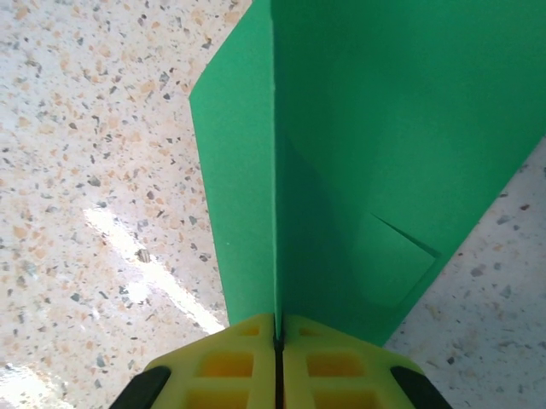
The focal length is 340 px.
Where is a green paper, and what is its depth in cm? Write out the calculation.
Pixel: (351, 175)
Edge pixels: (203, 171), (514, 171)
Size in pixels = 514 - 203 = 311 px
Physical size: about 9.2 cm
Depth = focal length * physical size / size in pixels = 340 * 9.2 / 311 = 10.1 cm
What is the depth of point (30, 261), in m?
0.115
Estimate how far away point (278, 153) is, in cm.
10.1
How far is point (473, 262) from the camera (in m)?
0.097
